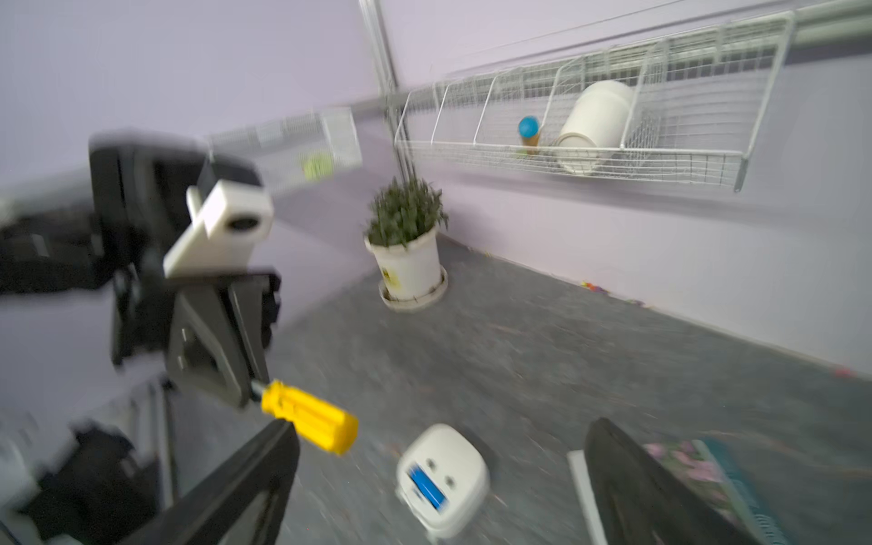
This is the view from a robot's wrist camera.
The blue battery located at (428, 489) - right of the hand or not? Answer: No
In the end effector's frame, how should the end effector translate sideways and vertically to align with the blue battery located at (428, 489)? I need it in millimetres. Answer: Left by 13 millimetres, down by 281 millimetres
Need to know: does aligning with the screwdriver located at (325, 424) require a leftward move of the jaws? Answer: Yes
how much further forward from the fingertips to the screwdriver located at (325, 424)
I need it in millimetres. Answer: 32 millimetres
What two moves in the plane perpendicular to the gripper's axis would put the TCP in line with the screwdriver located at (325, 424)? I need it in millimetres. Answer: Left by 53 millimetres, down by 36 millimetres
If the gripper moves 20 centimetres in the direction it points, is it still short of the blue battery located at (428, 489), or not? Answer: No
